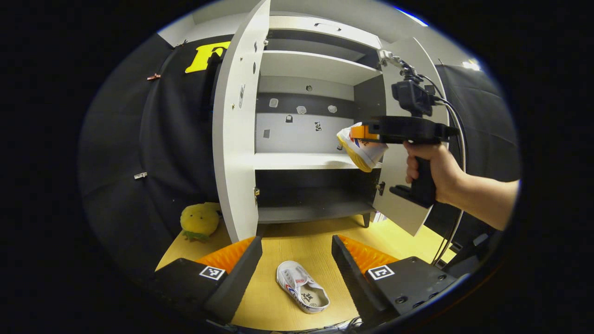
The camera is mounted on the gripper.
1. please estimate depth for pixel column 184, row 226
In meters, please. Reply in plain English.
Pixel column 184, row 226 lies at roughly 0.388 m from the camera.
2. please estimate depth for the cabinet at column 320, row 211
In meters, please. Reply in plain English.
The cabinet at column 320, row 211 lies at roughly 0.501 m from the camera.
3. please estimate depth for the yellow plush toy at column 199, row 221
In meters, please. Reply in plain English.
The yellow plush toy at column 199, row 221 lies at roughly 0.428 m from the camera.
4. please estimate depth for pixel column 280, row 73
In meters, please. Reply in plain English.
Pixel column 280, row 73 lies at roughly 0.558 m from the camera.
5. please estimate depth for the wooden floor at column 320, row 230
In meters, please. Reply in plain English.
The wooden floor at column 320, row 230 lies at roughly 0.556 m from the camera.
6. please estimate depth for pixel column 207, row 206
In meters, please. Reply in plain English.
Pixel column 207, row 206 lies at roughly 0.526 m from the camera.
